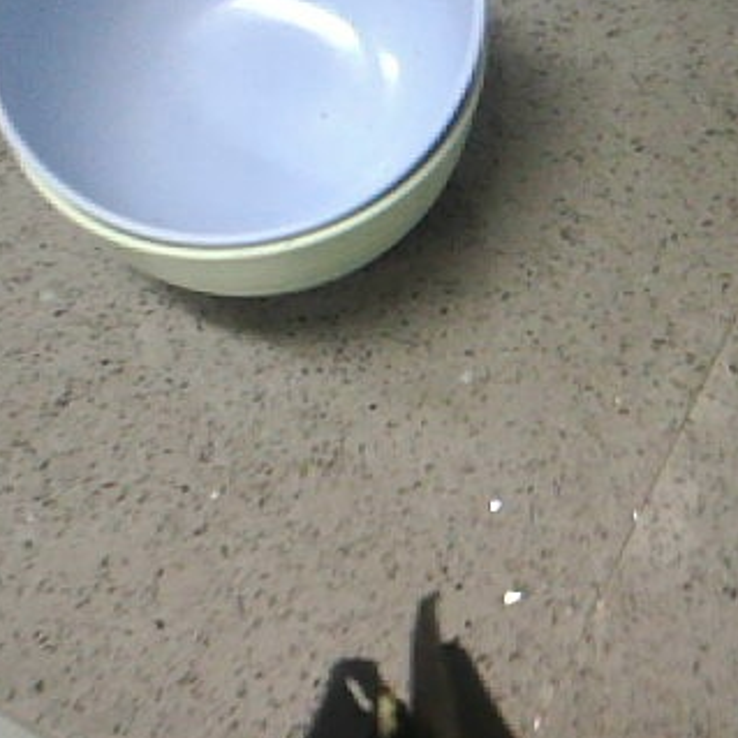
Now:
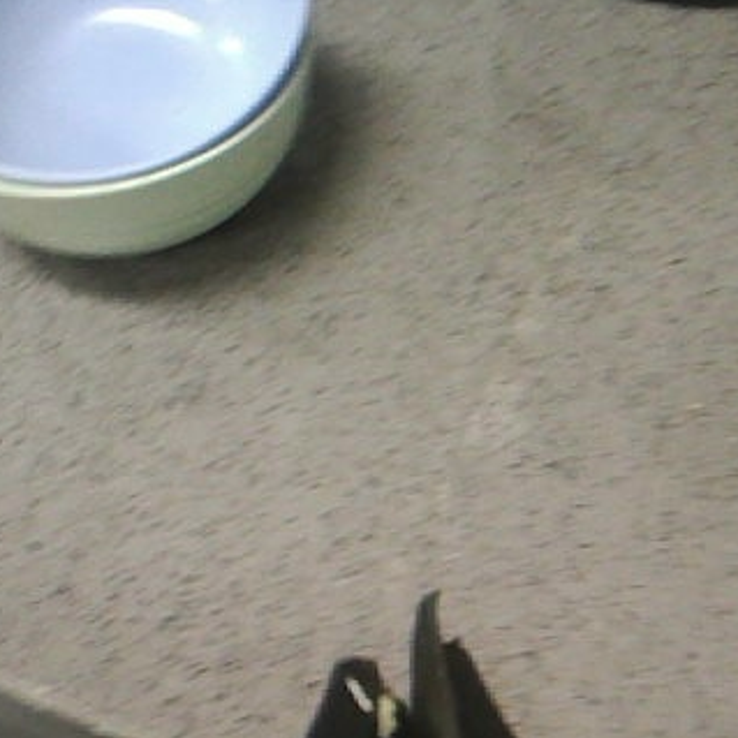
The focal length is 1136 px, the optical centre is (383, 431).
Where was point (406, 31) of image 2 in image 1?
[590, 9]
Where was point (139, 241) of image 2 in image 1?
[281, 287]
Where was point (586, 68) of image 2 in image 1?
out of view
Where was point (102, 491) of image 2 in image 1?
[229, 570]
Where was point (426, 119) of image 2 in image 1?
[608, 128]
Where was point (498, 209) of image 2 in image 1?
[685, 254]
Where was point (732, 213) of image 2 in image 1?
out of view
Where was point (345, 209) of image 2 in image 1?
[508, 239]
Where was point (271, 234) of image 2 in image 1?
[423, 266]
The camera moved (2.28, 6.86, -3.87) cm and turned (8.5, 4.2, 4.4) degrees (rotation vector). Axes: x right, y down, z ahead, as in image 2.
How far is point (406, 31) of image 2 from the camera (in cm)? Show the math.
Match in image 1: (590, 9)
Lens distortion: small
With the camera's turn undone = (590, 9) rotated by (-8.5, -4.2, -4.4) degrees = (473, 184)
Disparity in y = 184 - 31 = 153 px
Pixels from centre = 184 - 431 = -247 px
Depth = (focal length * move down - pixels from centre * move ahead) / disparity = (1136 * 6.86 - (-247) * (-3.87)) / 153 = (7792.96 - 955.89) / 153 = 6837.07 / 153 = 44.7 cm
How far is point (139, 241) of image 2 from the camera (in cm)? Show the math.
Match in image 1: (281, 287)
Lens distortion: small
With the camera's turn undone = (281, 287) rotated by (-8.5, -4.2, -4.4) degrees = (193, 467)
Disparity in y = 467 - 241 = 226 px
Pixels from centre = 467 - 431 = 36 px
Depth = (focal length * move down - pixels from centre * move ahead) / disparity = (1136 * 6.86 - 36 * (-3.87)) / 226 = (7792.96 - (-139.32)) / 226 = 7932.28 / 226 = 35.1 cm
